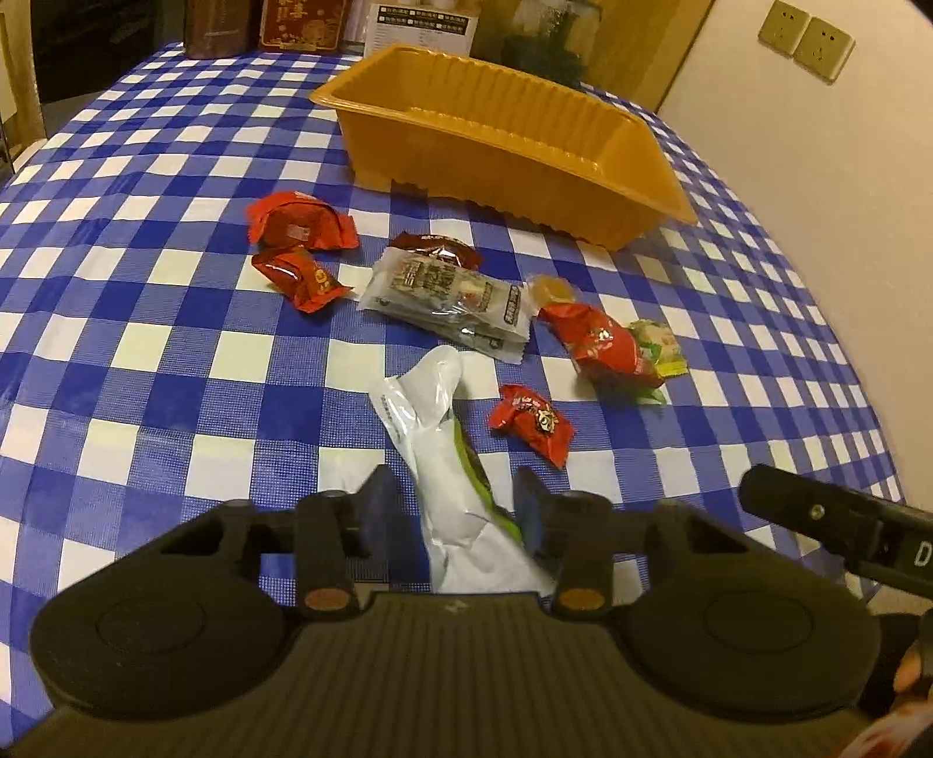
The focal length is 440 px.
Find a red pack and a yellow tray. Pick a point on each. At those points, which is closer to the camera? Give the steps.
Red pack: pixel (523, 411), depth ≈ 19.1 cm
Yellow tray: pixel (516, 159), depth ≈ 25.4 cm
Compare the depths: 19.1 < 25.4
Answer: red pack
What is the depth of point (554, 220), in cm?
30.1
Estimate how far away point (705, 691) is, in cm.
3.6
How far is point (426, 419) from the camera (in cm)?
16.6
